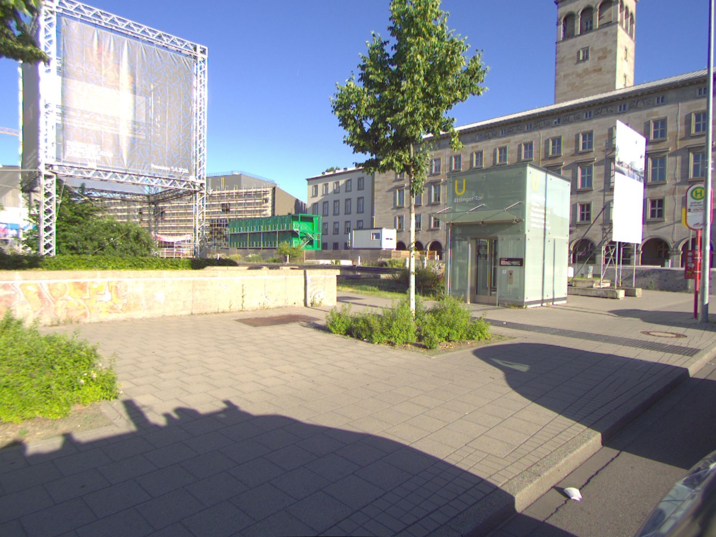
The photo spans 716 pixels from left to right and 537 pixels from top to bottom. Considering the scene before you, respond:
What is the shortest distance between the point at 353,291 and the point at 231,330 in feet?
29.7

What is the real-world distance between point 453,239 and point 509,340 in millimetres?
7670

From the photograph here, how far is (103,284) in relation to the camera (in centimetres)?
803

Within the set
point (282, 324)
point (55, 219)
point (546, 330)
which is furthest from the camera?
point (55, 219)

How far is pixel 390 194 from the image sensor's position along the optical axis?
76212mm

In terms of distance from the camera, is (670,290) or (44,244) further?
(670,290)

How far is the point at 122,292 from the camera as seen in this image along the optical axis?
8.26m

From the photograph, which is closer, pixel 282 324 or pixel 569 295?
pixel 282 324

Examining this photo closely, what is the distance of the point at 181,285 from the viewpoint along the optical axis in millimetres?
9072

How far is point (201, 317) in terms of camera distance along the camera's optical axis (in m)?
8.72

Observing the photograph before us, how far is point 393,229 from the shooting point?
6427 centimetres

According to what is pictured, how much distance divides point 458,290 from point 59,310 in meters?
11.6

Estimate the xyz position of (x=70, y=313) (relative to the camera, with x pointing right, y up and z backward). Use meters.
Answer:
(-5.14, -0.76, -7.67)

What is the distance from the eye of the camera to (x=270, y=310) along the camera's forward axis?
10.0m

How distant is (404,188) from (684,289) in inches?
2041

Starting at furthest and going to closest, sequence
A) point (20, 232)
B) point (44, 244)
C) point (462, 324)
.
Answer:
1. point (20, 232)
2. point (44, 244)
3. point (462, 324)

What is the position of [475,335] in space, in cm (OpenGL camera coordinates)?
(209, -116, -811)

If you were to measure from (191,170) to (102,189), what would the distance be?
5.40 meters

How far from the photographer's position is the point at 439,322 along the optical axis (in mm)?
7769

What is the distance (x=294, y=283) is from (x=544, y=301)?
8265 millimetres

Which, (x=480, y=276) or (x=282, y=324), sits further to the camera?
(x=480, y=276)

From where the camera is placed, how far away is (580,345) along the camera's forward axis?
7.70 meters

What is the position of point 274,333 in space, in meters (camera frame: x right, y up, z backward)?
(-1.42, -1.05, -7.48)
